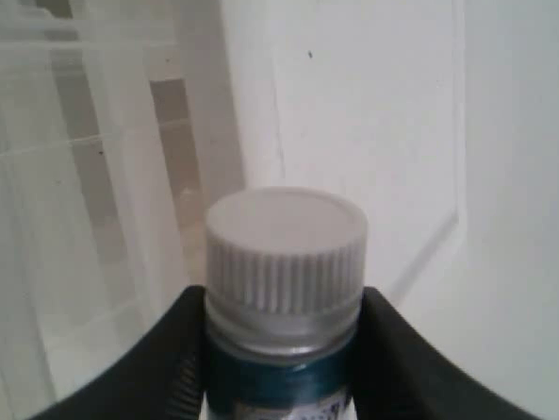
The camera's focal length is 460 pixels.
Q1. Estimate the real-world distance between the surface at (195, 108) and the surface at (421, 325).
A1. around 11.9 inches

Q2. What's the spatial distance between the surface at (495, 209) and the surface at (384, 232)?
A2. around 4.9 inches

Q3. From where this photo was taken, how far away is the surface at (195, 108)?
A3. around 5.1 inches

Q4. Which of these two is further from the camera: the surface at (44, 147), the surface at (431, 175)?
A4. the surface at (431, 175)

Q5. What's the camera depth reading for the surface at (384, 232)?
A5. around 8.6 inches

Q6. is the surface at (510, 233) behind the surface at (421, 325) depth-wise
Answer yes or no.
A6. no

